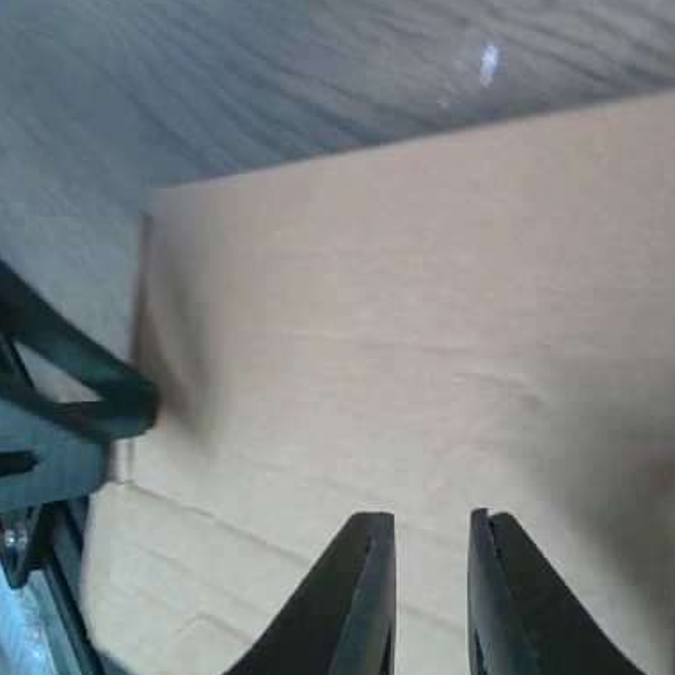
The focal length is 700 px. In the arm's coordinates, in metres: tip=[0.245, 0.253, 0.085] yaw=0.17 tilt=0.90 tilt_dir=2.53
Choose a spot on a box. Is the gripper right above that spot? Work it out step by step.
Box: at (551, 320)
Spot straight below the gripper: (662, 499)
Error right in the picture ≈ 0.006 m, ignoring height (the point only appears left of the landing spot because of the viewpoint)
Error up in the picture ≈ 0.034 m
Picture right, in the arm's axes = (cos(yaw), sin(yaw)) = (cos(0.17), sin(0.17)) = (0.986, 0.169)
Picture up, in the arm's axes = (-sin(yaw), cos(yaw)) = (-0.169, 0.986)
Move = error right × picture right + error up × picture up = 0.006 × (0.986, 0.169) + 0.034 × (-0.169, 0.986) = (0.000, 0.035) m
Goal = tip + move = (0.245, 0.253) + (0.000, 0.035) = (0.245, 0.288) m
Length of the move = √(0.000² + 0.035²) = 0.035 m
Lined up (within 0.02 m)? 0.035 ≥ 0.02, so no
